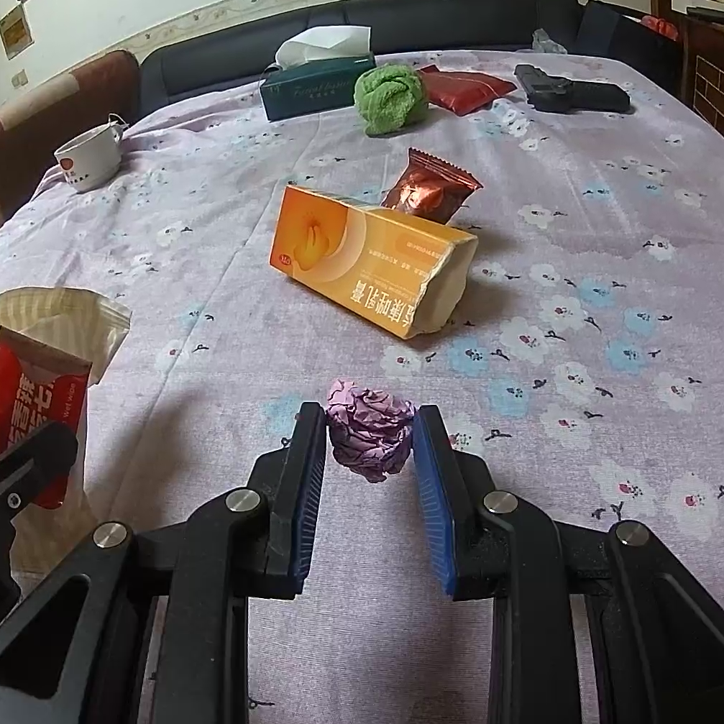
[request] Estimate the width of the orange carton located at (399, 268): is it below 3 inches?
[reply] yes
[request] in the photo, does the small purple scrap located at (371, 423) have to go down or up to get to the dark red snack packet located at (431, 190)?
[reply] up
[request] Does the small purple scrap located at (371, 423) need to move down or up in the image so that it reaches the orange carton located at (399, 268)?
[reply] up
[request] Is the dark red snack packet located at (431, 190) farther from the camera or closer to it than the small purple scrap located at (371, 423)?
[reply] farther
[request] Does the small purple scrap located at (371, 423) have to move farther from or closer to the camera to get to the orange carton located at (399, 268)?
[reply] farther
